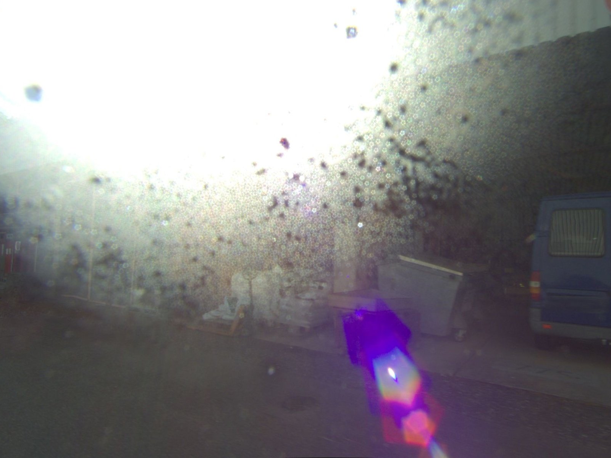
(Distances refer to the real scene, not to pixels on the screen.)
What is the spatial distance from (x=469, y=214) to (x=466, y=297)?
1286 cm

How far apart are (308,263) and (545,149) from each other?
8.17 metres

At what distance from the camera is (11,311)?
8.78m

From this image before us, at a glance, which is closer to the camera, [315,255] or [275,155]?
[315,255]

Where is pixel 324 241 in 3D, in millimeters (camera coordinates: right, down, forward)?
(586, 339, 11072)

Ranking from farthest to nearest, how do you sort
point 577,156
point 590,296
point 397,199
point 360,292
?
point 397,199
point 577,156
point 360,292
point 590,296

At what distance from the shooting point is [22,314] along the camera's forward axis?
28.0 feet

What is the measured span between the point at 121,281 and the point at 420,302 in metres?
8.62

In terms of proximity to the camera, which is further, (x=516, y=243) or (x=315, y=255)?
(x=516, y=243)

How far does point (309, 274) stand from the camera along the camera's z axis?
8387mm

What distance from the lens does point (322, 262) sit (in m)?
11.0

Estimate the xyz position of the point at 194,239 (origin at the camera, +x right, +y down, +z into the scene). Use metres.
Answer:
(-2.63, 0.24, 9.09)

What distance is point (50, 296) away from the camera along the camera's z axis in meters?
10.7

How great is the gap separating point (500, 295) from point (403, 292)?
228 inches

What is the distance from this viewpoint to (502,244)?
17.1 meters

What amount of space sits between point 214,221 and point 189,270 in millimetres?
1385

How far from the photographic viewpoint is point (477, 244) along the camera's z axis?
699 inches

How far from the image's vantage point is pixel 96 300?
1003cm

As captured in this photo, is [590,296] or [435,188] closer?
[590,296]

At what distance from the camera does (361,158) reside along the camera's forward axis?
1384 centimetres

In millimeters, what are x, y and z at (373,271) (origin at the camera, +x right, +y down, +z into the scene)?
(1357, 806, 7394)

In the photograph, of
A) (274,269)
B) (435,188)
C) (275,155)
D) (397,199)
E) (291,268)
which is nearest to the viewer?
(274,269)

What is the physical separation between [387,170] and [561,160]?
5925mm
